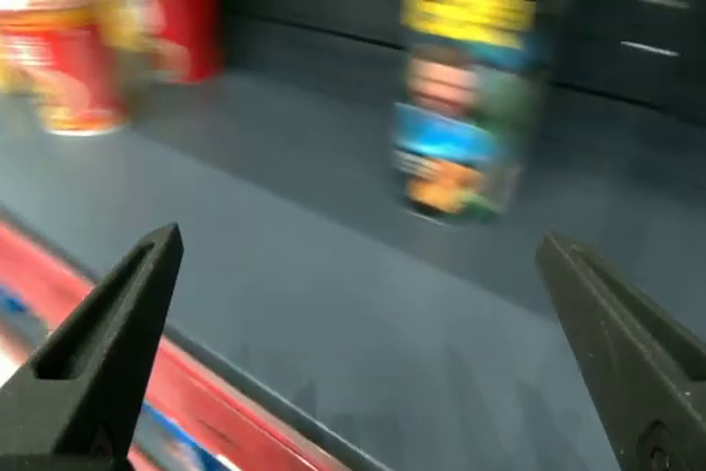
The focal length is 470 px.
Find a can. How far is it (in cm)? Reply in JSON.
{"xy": [182, 21], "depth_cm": 39.1}
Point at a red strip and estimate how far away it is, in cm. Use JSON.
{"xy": [292, 470], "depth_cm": 20.9}
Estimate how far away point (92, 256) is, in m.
0.28
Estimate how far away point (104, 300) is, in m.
0.09
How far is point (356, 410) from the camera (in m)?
0.21
